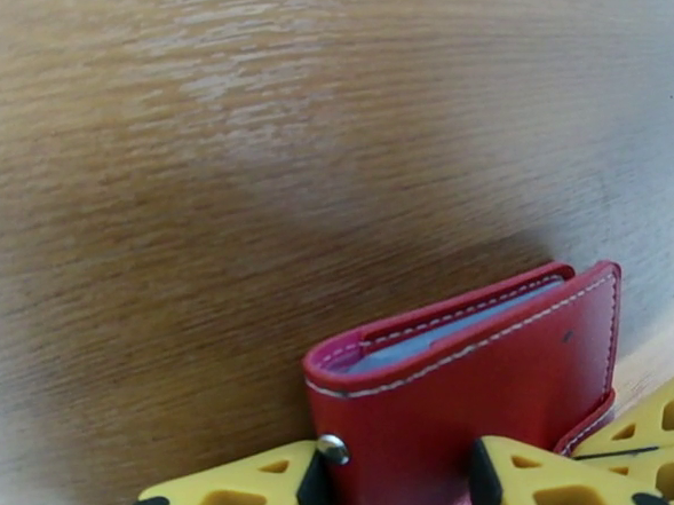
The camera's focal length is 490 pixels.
What distance is the card holder located at (485, 368) from the camera at?
[A] 0.8 centimeters
[B] 8.4 centimeters
[C] 1.7 centimeters
[D] 3.8 centimeters
B
How far do I shift left or right to line up with the card holder located at (485, 368)? I need it in cm.
Right by 1.2 centimeters.
Determine, in the wrist camera frame, whether the TCP must shift up or down to point straight at the card holder located at (485, 368).
[A] up
[B] down
A
